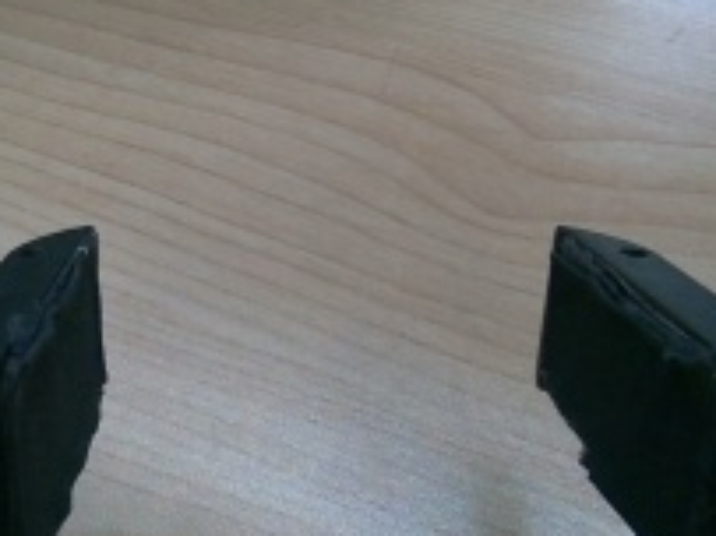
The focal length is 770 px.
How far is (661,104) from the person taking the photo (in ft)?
0.607

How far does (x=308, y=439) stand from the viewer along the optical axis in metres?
0.138

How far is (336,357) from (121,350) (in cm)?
4.2

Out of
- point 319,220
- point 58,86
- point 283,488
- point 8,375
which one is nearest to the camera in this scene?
point 8,375

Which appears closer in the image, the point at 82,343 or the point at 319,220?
the point at 82,343

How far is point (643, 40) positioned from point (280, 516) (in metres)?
0.146

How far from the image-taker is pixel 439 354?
14.7cm

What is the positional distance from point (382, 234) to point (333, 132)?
0.104ft

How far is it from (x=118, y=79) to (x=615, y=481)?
15.4 centimetres

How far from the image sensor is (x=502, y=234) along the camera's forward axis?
16.4cm

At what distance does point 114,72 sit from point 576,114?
4.51 inches

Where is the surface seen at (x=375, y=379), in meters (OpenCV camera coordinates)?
(0.003, 0.020, 0.144)

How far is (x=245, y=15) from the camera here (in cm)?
20.4

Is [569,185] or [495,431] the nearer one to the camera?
[495,431]

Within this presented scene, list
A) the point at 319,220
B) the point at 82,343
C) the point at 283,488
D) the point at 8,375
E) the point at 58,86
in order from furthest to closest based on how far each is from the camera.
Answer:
the point at 58,86, the point at 319,220, the point at 283,488, the point at 82,343, the point at 8,375

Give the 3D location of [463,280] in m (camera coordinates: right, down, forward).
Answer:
(0.020, 0.002, 0.157)

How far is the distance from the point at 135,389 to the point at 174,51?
9.8 cm

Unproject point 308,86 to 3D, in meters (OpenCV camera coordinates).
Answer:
(-0.013, -0.045, 0.189)

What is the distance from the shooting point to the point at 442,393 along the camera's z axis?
0.143m

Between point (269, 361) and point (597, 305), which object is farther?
point (269, 361)

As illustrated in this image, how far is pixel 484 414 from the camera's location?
0.463 ft

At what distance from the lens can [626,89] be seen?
0.616 ft

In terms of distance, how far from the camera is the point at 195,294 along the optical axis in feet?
0.506
